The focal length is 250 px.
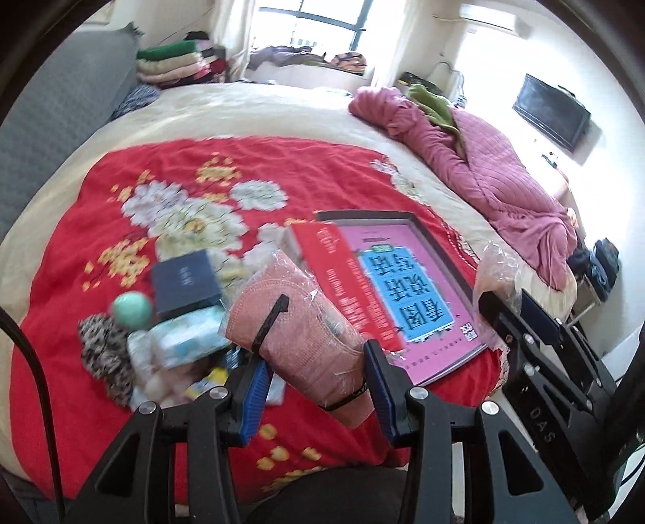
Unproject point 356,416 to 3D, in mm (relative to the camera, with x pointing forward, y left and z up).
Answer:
(112, -18, -69)

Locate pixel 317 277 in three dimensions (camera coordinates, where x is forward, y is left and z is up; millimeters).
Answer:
(243, 3, 5)

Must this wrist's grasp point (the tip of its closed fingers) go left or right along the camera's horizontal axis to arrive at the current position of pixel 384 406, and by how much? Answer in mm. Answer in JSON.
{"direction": "right", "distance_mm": 22}

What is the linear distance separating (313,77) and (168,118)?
7.671 ft

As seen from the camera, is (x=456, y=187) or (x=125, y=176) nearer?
(x=125, y=176)

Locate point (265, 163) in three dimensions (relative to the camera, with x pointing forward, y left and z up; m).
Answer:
(0.521, 0.128, 0.277)

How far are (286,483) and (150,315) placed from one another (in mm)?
234

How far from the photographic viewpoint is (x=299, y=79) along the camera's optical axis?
6.970 ft

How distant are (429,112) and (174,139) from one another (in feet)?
3.45

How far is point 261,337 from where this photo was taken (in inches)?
3.90

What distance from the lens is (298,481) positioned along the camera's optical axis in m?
0.20

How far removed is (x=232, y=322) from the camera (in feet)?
0.33

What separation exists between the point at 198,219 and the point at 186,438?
38.3cm

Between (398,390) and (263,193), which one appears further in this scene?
(263,193)

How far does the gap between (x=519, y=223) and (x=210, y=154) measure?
37.91 inches

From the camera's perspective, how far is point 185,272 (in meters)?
0.24

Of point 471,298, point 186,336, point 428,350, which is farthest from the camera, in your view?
point 471,298

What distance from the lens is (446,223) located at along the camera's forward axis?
0.56 m

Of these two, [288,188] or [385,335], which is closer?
[385,335]

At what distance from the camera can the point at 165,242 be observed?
0.32m

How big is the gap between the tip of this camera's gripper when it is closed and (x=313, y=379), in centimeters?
2.8

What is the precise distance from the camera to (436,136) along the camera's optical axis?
2.662 ft

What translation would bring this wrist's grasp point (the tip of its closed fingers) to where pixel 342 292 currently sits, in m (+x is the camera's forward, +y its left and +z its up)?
(0.111, -0.022, 0.025)

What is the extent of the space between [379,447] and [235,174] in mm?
545

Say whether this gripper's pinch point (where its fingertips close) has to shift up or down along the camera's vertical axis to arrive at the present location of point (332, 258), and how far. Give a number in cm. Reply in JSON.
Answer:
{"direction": "up", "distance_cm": 6.0}

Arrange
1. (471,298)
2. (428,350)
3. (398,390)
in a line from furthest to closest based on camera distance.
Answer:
1. (471,298)
2. (428,350)
3. (398,390)

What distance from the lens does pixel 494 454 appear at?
0.04 meters
